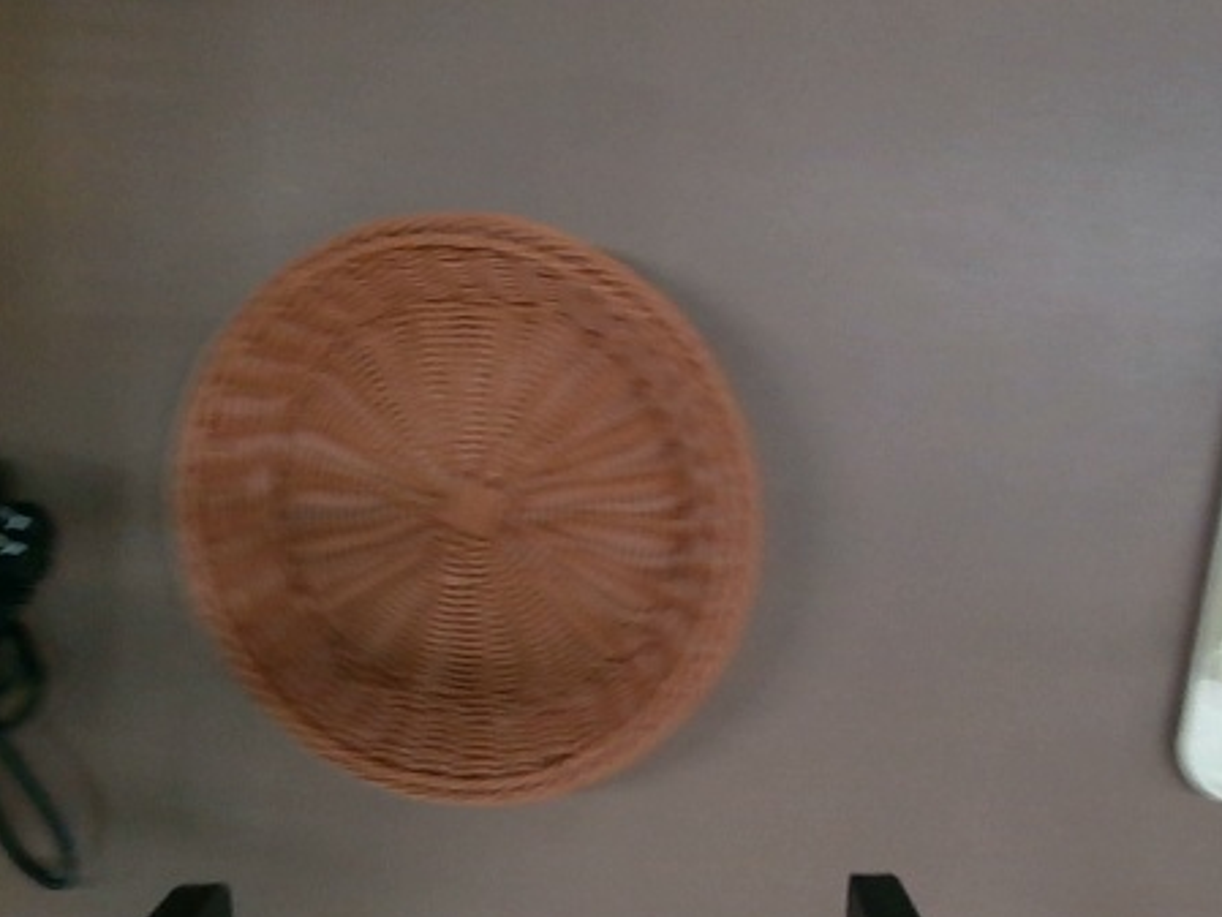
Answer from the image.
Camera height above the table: 56 cm
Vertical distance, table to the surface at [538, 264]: 5 cm
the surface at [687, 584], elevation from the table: 3 cm
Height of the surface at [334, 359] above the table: 2 cm
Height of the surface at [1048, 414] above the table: 0 cm
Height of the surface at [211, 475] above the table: 4 cm
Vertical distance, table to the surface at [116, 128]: 0 cm
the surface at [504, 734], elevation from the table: 3 cm
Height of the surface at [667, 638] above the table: 3 cm
